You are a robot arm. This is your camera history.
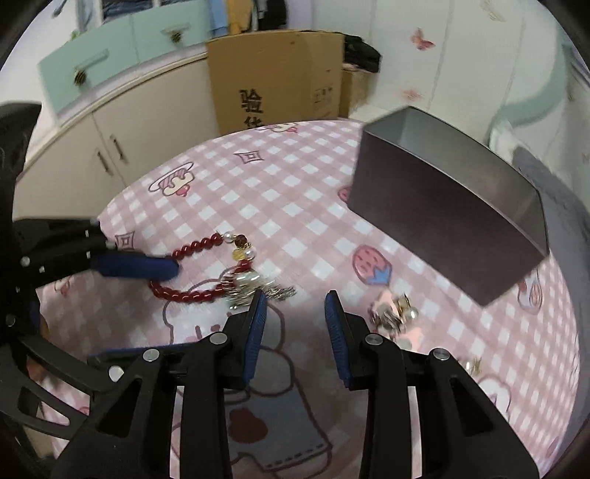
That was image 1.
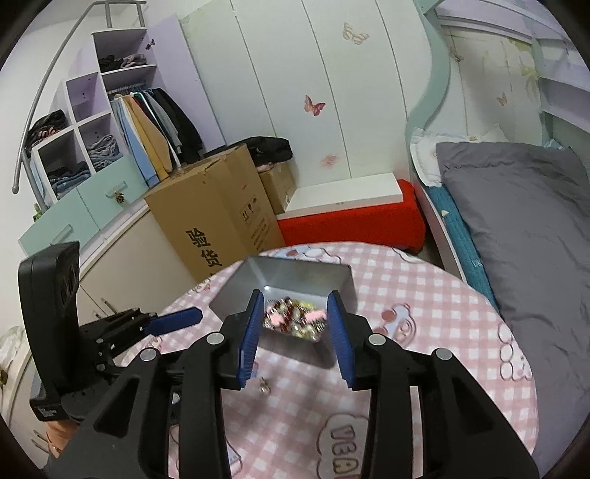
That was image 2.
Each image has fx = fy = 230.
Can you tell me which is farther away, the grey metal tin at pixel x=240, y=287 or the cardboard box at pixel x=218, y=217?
The cardboard box
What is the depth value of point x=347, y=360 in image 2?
7.4 cm
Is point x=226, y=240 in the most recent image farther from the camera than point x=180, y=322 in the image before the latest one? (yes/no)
Yes
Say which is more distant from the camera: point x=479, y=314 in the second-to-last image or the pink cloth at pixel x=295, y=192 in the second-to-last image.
The pink cloth at pixel x=295, y=192 in the second-to-last image
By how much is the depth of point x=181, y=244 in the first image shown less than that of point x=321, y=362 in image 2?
4.7 cm
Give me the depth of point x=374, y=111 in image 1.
103.7 cm
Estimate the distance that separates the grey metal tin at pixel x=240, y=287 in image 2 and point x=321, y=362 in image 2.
14.2 cm
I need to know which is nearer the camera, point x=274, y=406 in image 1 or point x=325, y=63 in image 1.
Point x=274, y=406 in image 1
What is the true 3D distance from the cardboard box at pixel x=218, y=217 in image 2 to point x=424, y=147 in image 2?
107.9 cm
